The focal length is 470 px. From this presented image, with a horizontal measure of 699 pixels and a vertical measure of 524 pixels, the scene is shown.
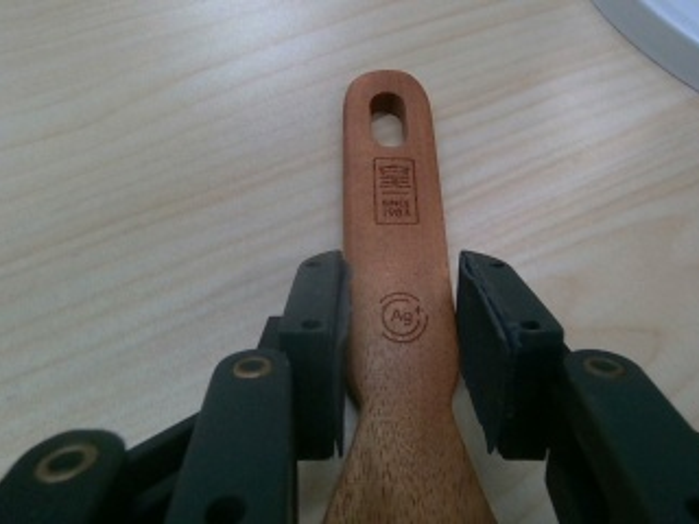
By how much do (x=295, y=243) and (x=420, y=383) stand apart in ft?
0.170

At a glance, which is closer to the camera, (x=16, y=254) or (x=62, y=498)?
(x=62, y=498)

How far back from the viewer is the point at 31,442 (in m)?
0.097

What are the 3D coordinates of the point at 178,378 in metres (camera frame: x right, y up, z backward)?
(-0.038, -0.026, -0.104)

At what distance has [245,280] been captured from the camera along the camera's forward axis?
0.115 meters

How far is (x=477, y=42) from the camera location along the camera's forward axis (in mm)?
154

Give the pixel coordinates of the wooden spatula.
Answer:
(396, 284)

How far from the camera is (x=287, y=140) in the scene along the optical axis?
13.3cm

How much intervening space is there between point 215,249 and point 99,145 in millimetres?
48

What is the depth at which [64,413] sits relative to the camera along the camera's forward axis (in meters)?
0.100

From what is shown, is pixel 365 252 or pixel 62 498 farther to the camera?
pixel 365 252

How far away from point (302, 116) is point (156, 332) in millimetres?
72

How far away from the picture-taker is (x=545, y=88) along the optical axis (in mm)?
147

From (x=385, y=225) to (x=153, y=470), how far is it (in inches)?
2.63

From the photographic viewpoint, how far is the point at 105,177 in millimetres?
126

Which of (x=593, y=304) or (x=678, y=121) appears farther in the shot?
(x=678, y=121)

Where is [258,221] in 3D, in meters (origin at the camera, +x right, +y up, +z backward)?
(-0.023, 0.010, -0.122)

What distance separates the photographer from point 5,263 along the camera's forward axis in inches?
4.49
